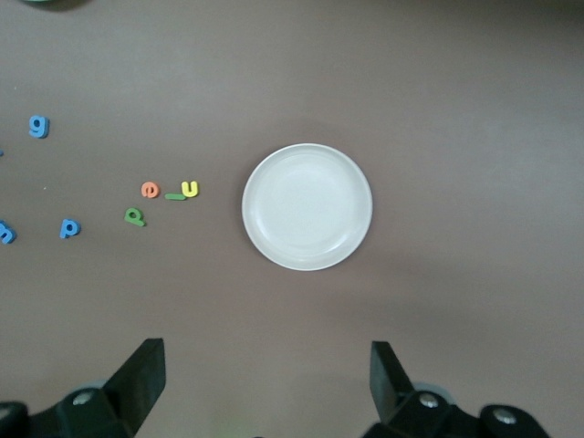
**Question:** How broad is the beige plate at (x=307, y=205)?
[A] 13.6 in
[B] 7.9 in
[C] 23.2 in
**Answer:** B

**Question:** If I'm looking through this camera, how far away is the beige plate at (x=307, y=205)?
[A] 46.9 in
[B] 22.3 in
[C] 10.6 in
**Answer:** B

